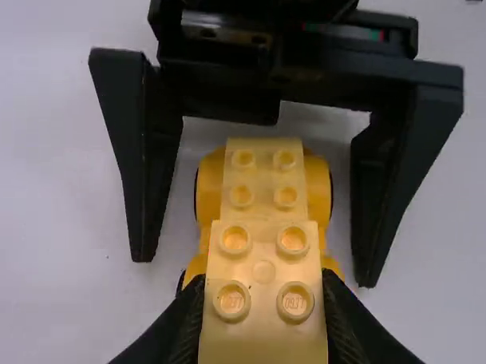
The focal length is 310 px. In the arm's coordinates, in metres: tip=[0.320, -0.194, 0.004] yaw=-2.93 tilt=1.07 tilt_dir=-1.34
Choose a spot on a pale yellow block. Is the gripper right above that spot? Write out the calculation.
Pale yellow block: at (263, 272)
Spot straight below the gripper: (263, 288)
Gap right in the image ≈ 0.001 m
Gap up in the image ≈ 0.001 m
Image right, in the arm's axes = (cos(yaw), sin(yaw)) = (cos(-2.93), sin(-2.93)) = (-0.978, -0.210)
Image up, in the arm's axes = (-sin(yaw), cos(yaw)) = (0.210, -0.978)
Move = gap right * image right + gap up * image up = 0.001 * (-0.978, -0.210) + 0.001 * (0.210, -0.978) = (-0.001, -0.001) m
Target = tip + move = (0.320, -0.194) + (-0.001, -0.001) = (0.319, -0.195) m
Length of the move = sqrt((-0.001)^2 + (-0.001)^2) = 0.001 m
Lined up (within 0.02 m)? 0.001 < 0.02, so yes
